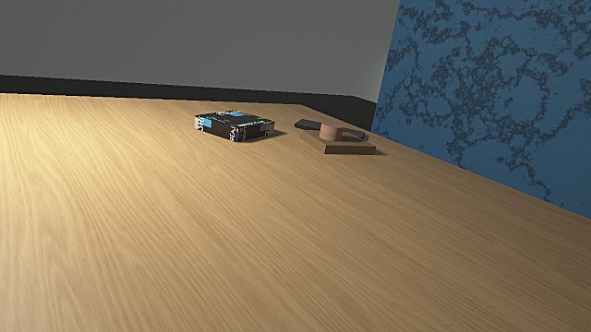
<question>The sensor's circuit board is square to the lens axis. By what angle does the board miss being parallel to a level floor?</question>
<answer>72°</answer>
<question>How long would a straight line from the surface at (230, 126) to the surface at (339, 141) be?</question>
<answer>200 millimetres</answer>
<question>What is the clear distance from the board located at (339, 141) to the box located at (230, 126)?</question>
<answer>52 millimetres</answer>
